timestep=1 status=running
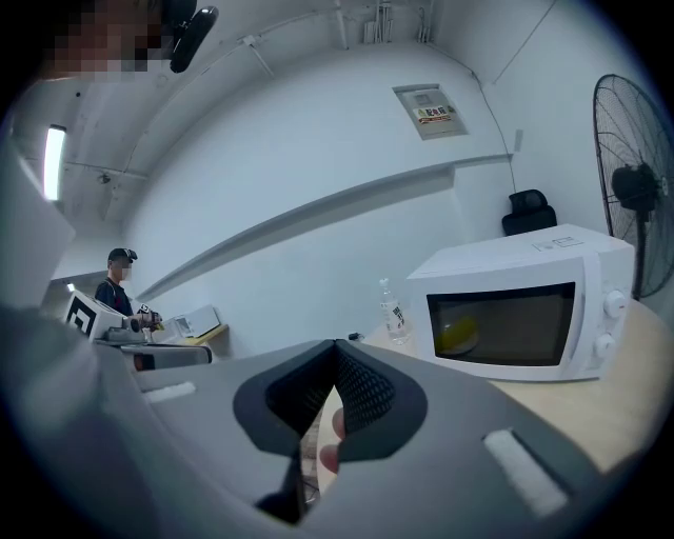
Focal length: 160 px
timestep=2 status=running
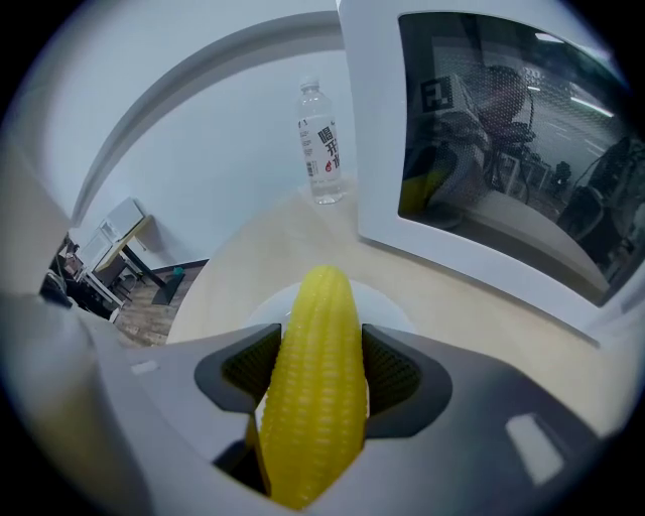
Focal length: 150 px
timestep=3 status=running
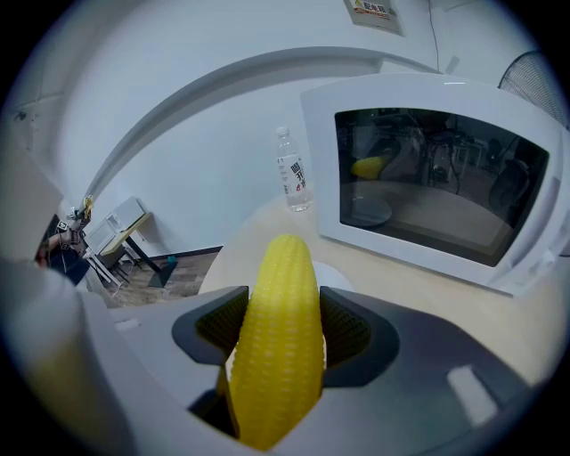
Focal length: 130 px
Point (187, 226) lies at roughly 50.3 inches from the camera.
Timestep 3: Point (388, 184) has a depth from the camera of 5.6 inches.
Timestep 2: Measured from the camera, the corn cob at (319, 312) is 3.9 inches away.
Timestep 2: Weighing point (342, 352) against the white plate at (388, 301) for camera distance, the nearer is point (342, 352).
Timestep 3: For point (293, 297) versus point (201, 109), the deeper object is point (201, 109).
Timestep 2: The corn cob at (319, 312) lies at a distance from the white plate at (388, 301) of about 2.6 inches.
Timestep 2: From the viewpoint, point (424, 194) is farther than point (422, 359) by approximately 2.2 inches.
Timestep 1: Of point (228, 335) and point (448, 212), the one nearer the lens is point (448, 212).
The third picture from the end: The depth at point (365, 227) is 45.3 inches.
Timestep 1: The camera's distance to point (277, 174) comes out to 41.0 inches.
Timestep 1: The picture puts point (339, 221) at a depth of 46.4 inches.
